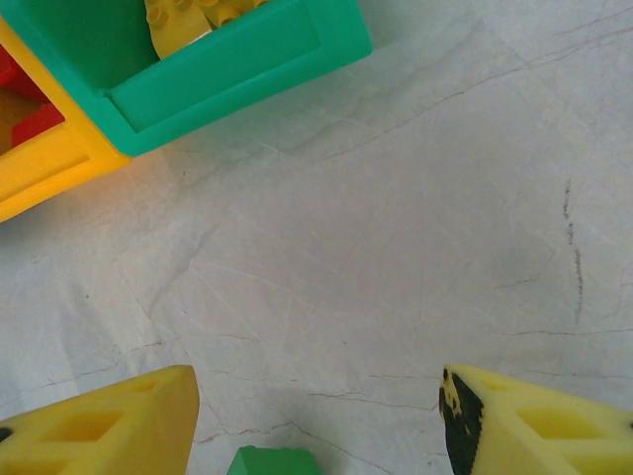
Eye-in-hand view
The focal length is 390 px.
Question: If I want the fingers aimed exactly at the green lego at <249, 454>, how do I shift them without going forward? [cm]
Answer: 2.4 centimetres to the left; 6.2 centimetres down

Question: Give the along-axis distance from the fingertip plane to the yellow bin at <69, 153>. [cm]
Answer: ~11.6 centimetres

Question: Camera frame question: should the TCP go up or down to point at the yellow bin at <69, 153>?
Answer: up

Question: From where this photo was taken, how far away is the green lego at <249, 454>? [cm]
Answer: ~14.2 centimetres

